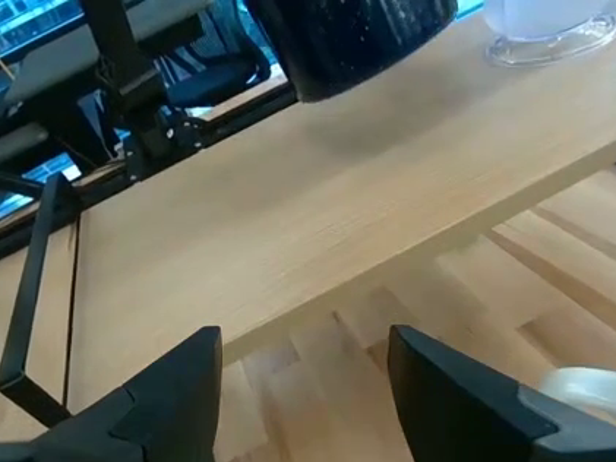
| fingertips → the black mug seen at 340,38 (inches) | 6.1 |
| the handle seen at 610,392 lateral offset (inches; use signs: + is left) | -4.4 |
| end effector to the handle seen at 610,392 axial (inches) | 1.7 |
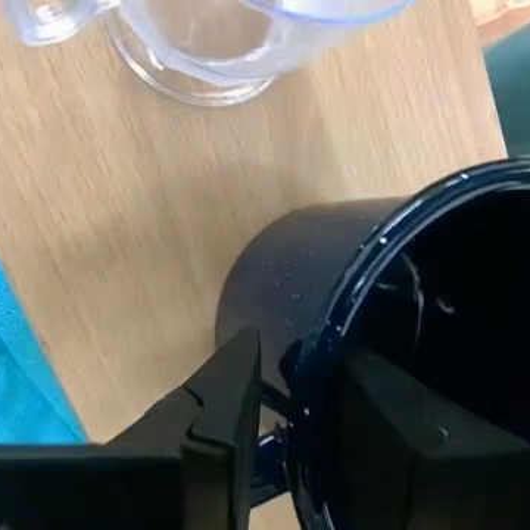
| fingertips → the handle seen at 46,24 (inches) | 3.7 |
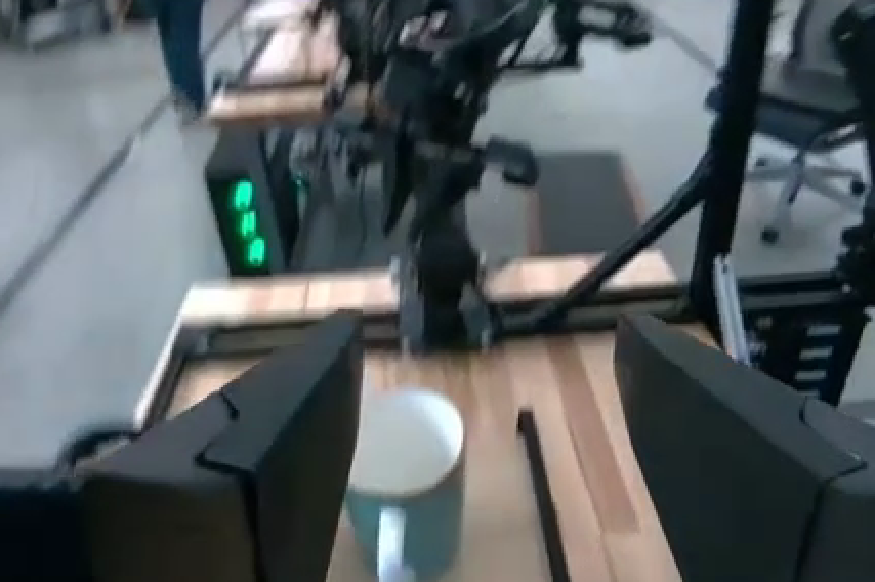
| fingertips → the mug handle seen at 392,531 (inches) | 14.0 |
